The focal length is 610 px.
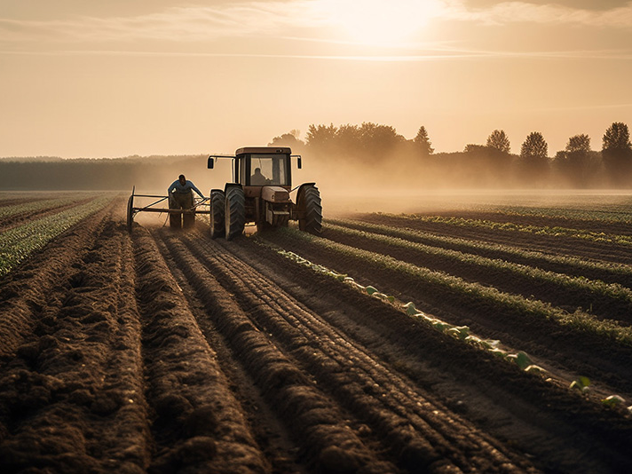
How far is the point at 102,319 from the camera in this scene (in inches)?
329

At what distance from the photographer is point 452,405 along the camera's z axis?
585 cm

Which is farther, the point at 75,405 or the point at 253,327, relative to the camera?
the point at 253,327

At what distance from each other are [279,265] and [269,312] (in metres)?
4.42

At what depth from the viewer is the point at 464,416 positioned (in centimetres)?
558

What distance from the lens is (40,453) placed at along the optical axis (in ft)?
14.7

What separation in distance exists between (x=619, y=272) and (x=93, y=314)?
31.7 feet

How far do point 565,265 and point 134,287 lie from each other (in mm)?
8781

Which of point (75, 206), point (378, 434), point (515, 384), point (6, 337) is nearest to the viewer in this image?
point (378, 434)

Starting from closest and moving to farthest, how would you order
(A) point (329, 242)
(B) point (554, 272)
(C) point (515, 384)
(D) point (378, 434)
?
1. (D) point (378, 434)
2. (C) point (515, 384)
3. (B) point (554, 272)
4. (A) point (329, 242)

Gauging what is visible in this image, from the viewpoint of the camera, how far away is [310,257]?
14.7m

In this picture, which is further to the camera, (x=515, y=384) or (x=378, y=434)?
(x=515, y=384)

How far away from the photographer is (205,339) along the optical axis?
785 cm

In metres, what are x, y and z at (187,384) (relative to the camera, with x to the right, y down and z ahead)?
(-1.30, 1.49, 6.10)

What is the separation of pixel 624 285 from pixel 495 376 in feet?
20.9

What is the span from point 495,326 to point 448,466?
14.5 ft

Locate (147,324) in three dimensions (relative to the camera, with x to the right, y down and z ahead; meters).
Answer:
(-2.39, 1.24, 8.56)

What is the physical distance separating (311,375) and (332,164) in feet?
220

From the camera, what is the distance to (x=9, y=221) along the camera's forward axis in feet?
89.1

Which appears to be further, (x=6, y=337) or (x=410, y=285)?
(x=410, y=285)

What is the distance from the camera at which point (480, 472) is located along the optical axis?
14.8 ft

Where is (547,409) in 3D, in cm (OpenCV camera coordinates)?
(215, 161, 568)

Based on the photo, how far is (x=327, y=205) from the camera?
39.9m
